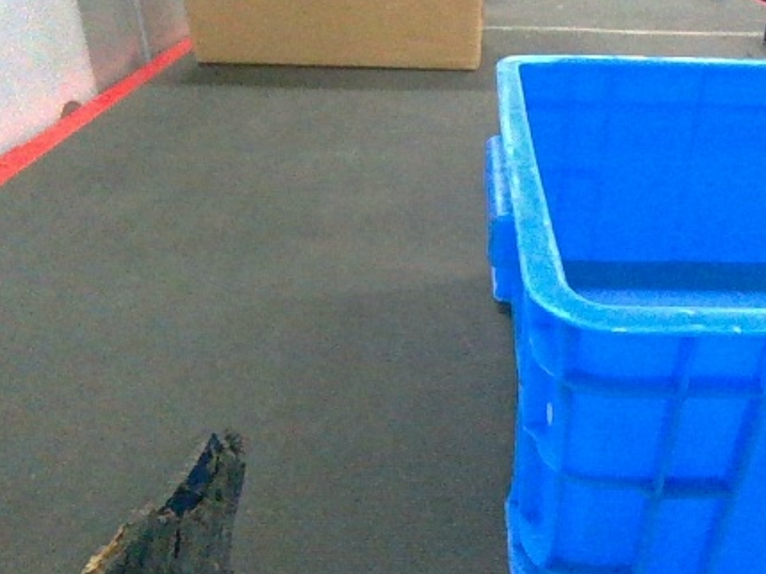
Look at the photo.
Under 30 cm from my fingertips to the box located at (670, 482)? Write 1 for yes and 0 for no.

1

